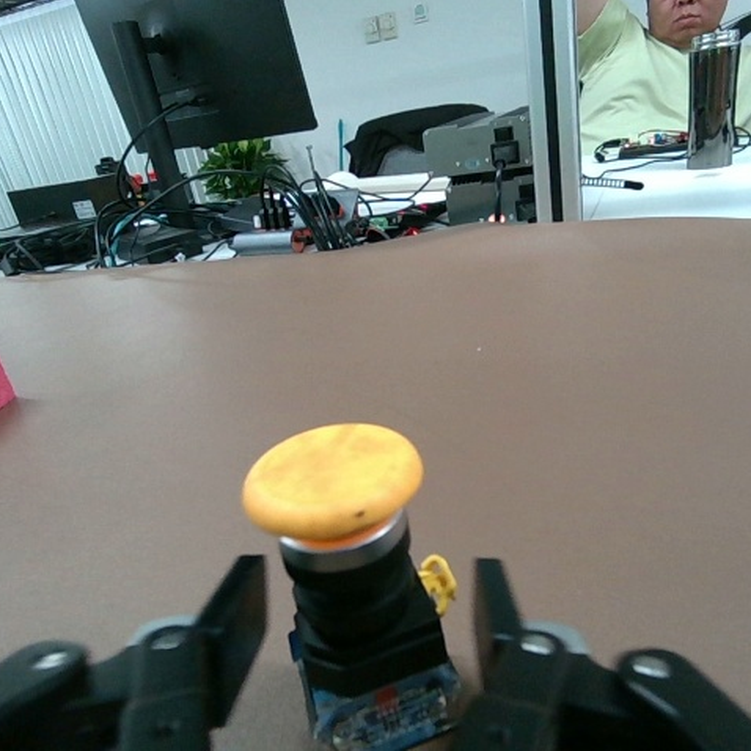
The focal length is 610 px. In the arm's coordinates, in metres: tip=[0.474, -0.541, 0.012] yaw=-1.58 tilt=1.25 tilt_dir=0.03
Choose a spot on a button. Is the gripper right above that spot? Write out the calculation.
Button: at (340, 516)
Where the gripper would land: (368, 610)
Gap right in the image ≈ 0.005 m (as if seen from straight overhead; perspective puts the point's pixel left of the landing spot)
Gap up in the image ≈ -0.029 m (as if seen from straight overhead; perspective puts the point's pixel above the landing spot)
Image right, in the arm's axes = (cos(yaw), sin(yaw)) = (cos(-1.58), sin(-1.58)) = (-0.009, -1.000)
Image up, in the arm's axes = (-sin(yaw), cos(yaw)) = (1.000, -0.009)
Move = gap right × image right + gap up × image up = 0.005 × (-0.009, -1.000) + (-0.029) × (1.000, -0.009) = (-0.029, -0.005) m
New position = tip + move = (0.474, -0.541) + (-0.029, -0.005) = (0.445, -0.546) m
Distance to move = √((-0.029)² + (-0.005)²) = 0.029 m
Lined up (within 0.02 m)? 0.029 ≥ 0.02, so no
